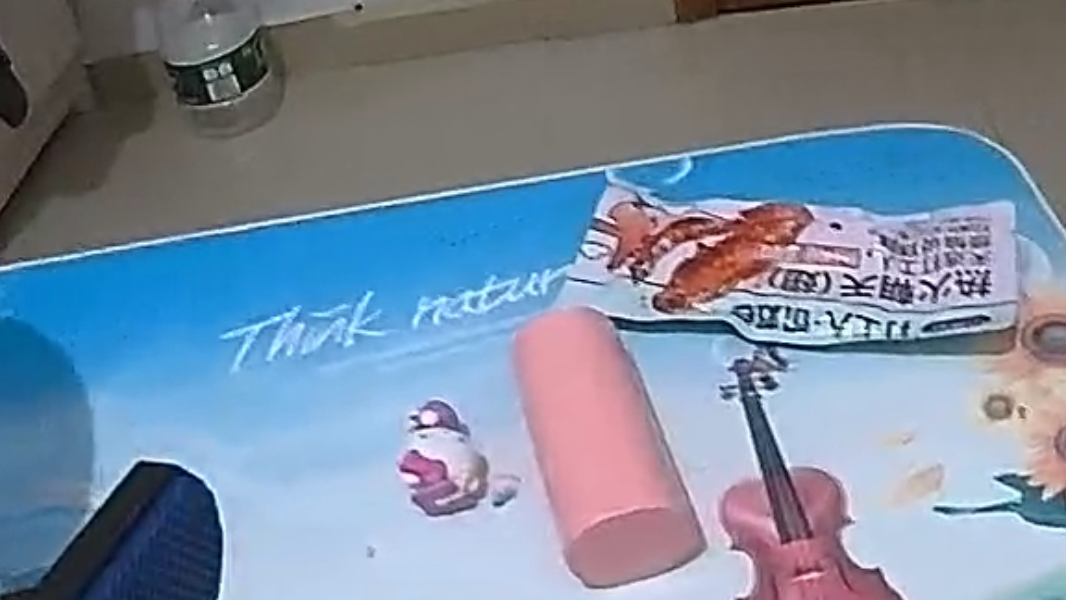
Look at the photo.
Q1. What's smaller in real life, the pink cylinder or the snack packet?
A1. pink cylinder

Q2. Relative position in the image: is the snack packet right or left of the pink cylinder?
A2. right

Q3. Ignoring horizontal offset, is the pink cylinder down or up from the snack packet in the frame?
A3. down

